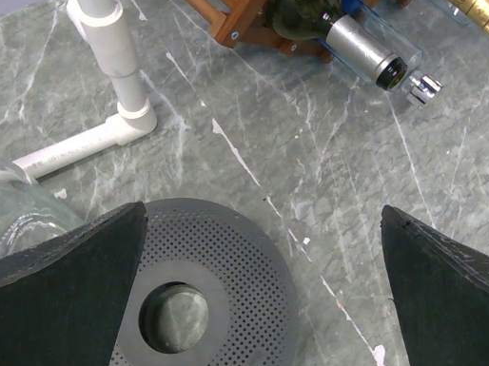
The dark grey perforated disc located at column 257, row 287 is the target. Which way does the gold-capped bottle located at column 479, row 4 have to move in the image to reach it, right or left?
left
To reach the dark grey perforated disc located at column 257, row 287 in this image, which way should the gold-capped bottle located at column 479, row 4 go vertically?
down
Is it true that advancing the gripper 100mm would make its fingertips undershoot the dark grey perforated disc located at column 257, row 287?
nope
